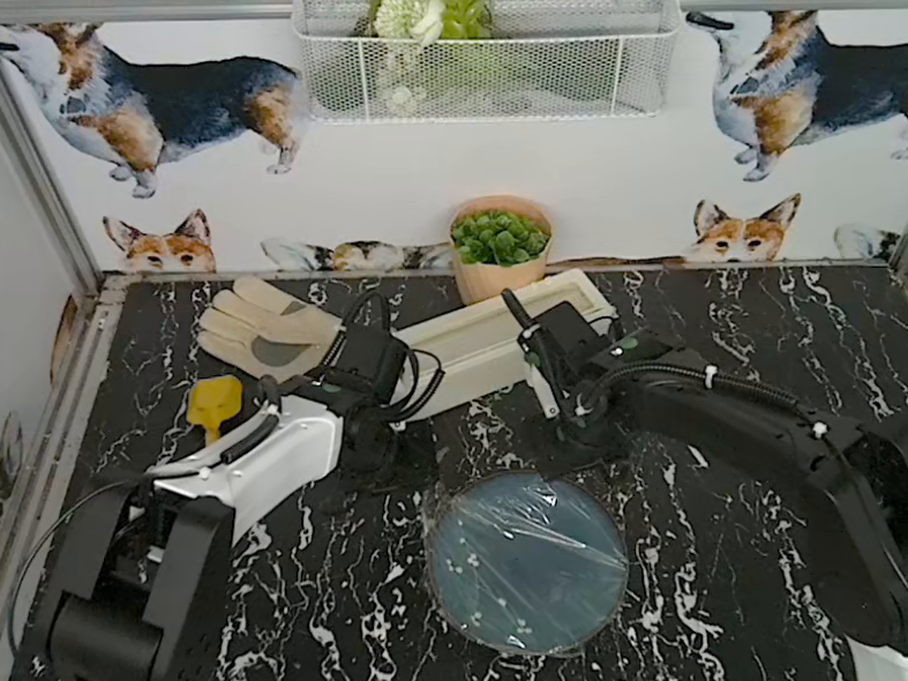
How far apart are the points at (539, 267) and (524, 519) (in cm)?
32.7
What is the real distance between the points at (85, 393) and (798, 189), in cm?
99.8
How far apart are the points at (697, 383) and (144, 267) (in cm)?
89.9
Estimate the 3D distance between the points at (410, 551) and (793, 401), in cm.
50.0
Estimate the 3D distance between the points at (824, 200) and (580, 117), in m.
0.460
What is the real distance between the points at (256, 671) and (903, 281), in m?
1.034
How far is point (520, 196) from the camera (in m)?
1.208
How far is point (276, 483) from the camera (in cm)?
61.2
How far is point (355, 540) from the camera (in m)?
0.974
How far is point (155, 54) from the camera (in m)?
1.012
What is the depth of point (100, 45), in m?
1.004
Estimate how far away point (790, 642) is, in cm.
89.8
